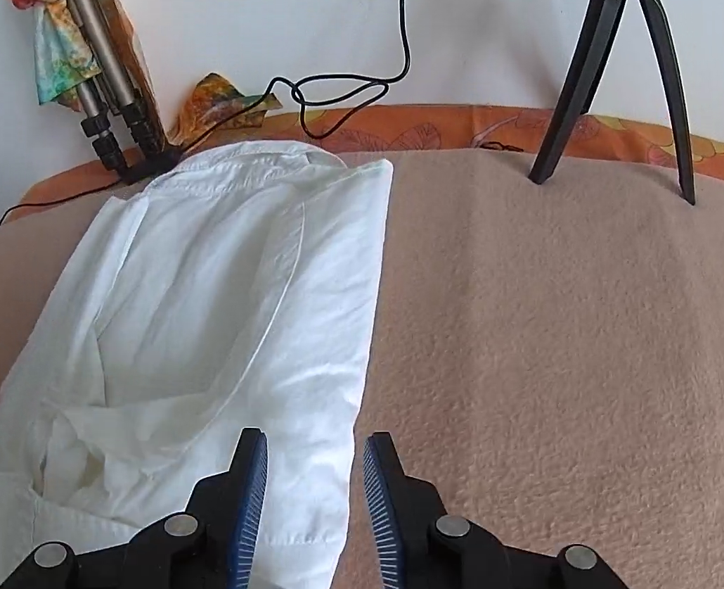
how about the spot at pixel (320, 321), is it farther than 130 millimetres from the camera
Yes or no?
Yes
Tell me how far into the scene the tripod legs seen at (599, 29) sits, measured from the camera. (Unit: millimeters) Digits only.
203
distance from camera to the spot at pixel (148, 111) in millimeters? Digits only.
359
how far away is the spot at pixel (85, 224) from the camera in this shot
(Unit: millimeters) Digits only.
352
Of the spot at pixel (306, 478) and the spot at pixel (387, 214), which lies nearer to the camera?
spot at pixel (306, 478)
Is the spot at pixel (327, 364) nearer to the point the photo was taken from than the spot at pixel (236, 476)? Yes or no?
No
What is the Euclidean distance between the spot at pixel (236, 476) and the tripod legs seen at (599, 29) in millimeters? Digits only.
296
